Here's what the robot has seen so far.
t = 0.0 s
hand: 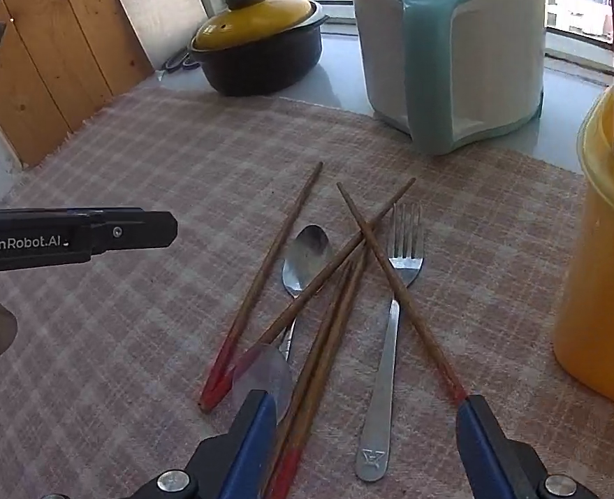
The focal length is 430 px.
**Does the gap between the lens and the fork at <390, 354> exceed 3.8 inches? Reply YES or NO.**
YES

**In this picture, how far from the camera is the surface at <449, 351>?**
About 9.0 inches

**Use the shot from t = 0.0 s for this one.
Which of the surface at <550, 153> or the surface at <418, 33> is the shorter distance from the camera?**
The surface at <418, 33>

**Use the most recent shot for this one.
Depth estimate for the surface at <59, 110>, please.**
About 22.5 inches

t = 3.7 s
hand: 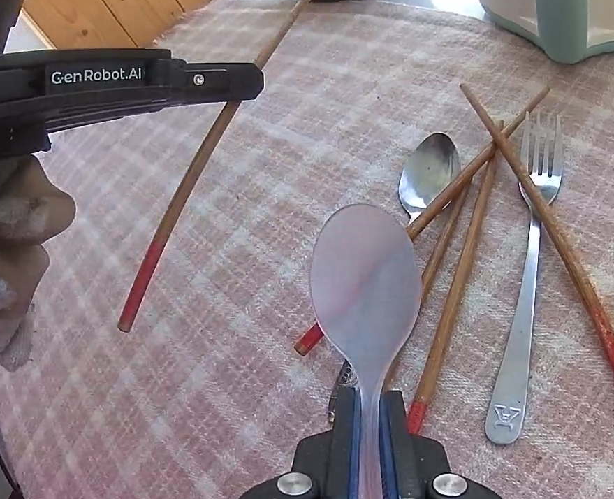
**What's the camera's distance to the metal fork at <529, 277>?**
About 7.1 inches

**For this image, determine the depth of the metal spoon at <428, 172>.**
About 9.3 inches

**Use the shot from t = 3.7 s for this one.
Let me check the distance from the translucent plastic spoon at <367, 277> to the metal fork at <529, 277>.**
About 4.0 inches

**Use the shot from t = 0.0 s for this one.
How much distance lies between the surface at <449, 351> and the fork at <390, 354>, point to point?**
About 1.3 inches

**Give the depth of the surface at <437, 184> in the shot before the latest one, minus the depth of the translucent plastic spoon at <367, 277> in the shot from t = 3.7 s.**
7.6 inches

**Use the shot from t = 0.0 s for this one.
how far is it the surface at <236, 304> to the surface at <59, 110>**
About 20.3 inches

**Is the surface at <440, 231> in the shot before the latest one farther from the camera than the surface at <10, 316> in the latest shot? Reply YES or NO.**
YES

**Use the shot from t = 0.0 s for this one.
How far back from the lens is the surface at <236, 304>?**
About 11.4 inches

